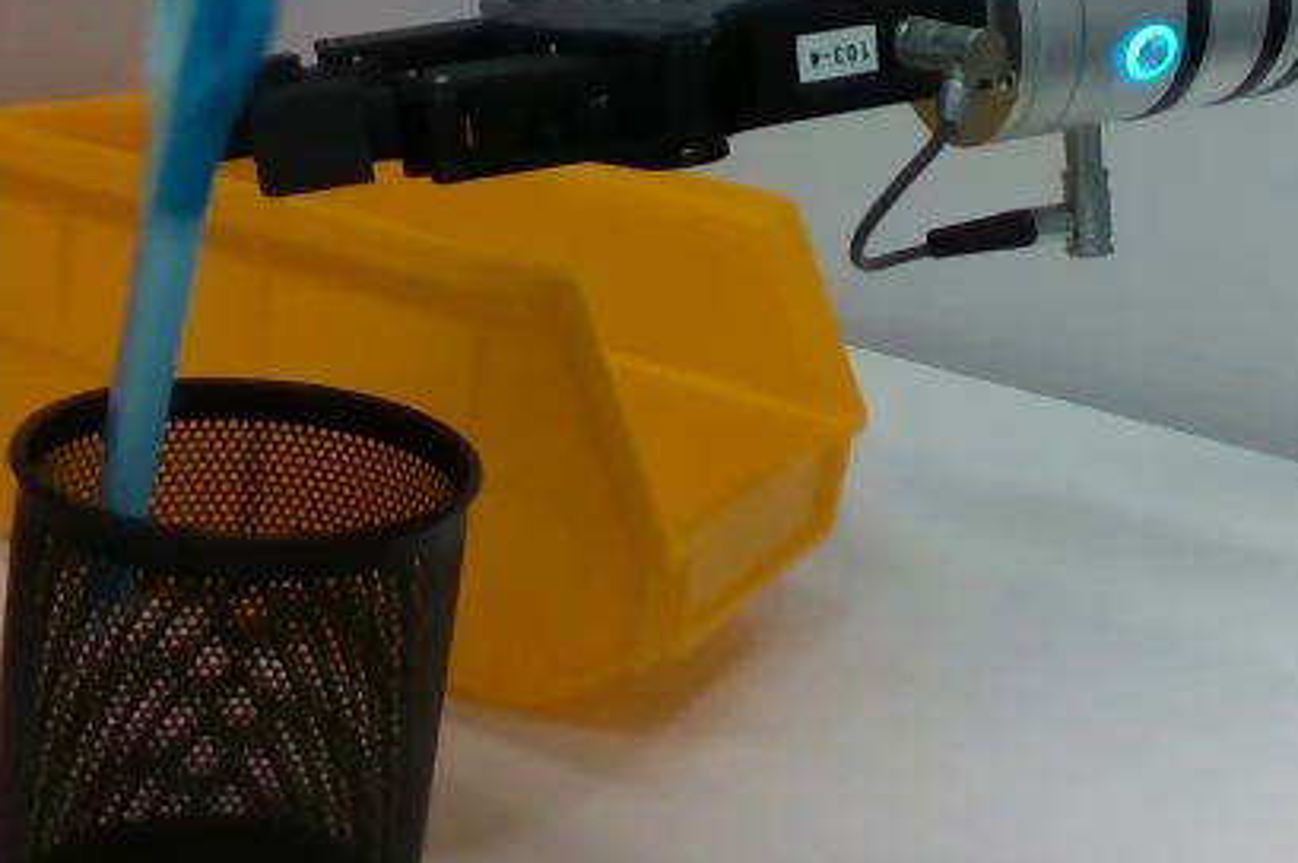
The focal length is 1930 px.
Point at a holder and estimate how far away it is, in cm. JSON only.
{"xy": [230, 661], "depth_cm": 32.4}
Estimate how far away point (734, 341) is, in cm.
58.1
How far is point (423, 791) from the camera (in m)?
0.365
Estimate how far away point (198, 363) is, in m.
0.495
